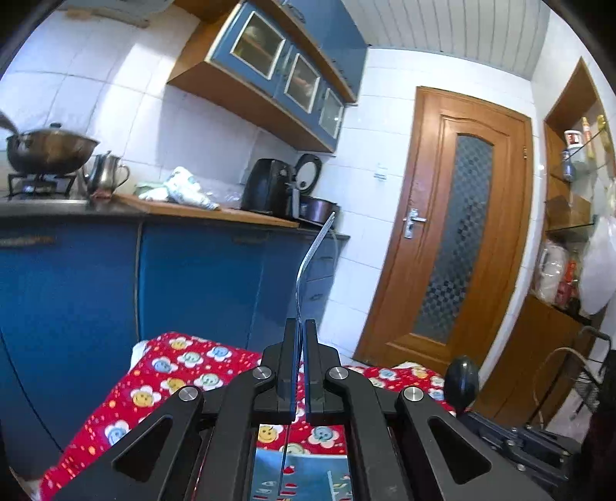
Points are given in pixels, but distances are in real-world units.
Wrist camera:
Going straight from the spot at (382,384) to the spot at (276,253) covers 64.3 centimetres.
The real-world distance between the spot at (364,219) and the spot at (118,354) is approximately 141.5 centimetres.
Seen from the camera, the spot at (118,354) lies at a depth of 42.4 centimetres.
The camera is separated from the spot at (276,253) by 91.0 centimetres.
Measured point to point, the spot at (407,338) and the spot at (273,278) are 94.5 centimetres apart.
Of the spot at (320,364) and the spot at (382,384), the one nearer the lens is the spot at (320,364).
